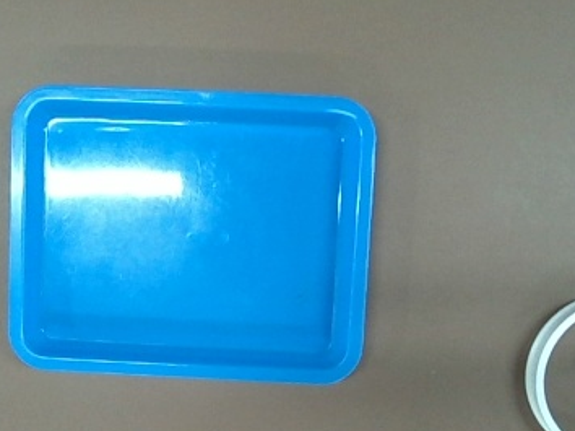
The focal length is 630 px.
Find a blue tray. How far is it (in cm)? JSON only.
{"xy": [192, 226], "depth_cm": 60.9}
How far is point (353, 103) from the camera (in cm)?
56.6
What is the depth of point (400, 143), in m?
0.599
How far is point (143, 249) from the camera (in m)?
0.612
